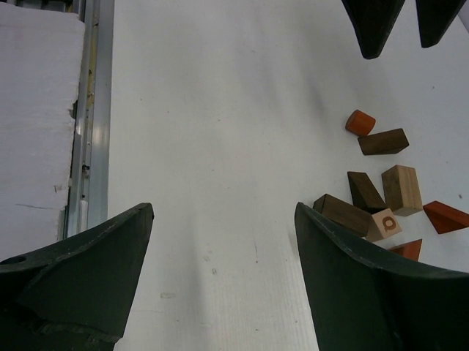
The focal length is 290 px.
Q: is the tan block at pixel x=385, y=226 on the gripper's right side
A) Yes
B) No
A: A) Yes
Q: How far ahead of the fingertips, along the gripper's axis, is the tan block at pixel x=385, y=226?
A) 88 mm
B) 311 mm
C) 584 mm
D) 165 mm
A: A) 88 mm
